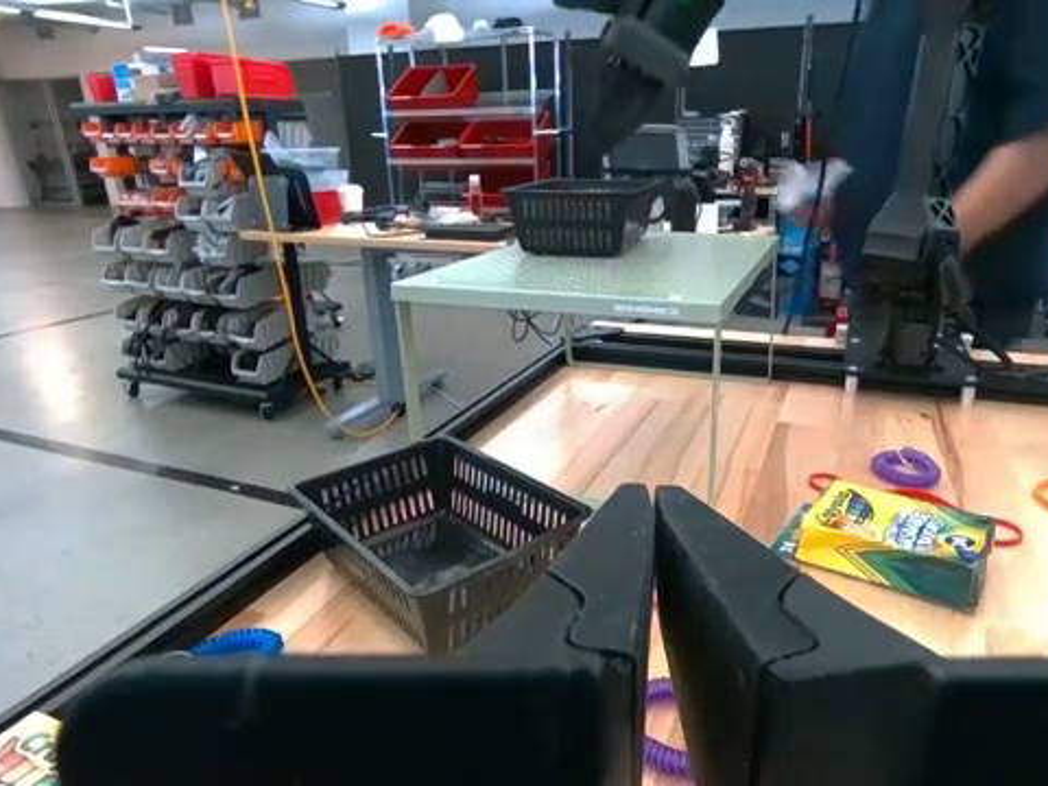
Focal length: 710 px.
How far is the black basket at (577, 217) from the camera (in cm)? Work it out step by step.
Physical size ≈ 12.2 cm
Opposite edges: (514, 218), (649, 218)
Size in the image = 649 − 514 = 135 px
Depth = focal length × physical size ÷ size in the image = 710 × 12.2 ÷ 135 = 64.2 cm
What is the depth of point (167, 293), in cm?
274.4
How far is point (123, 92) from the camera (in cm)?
269.1
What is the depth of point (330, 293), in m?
3.610
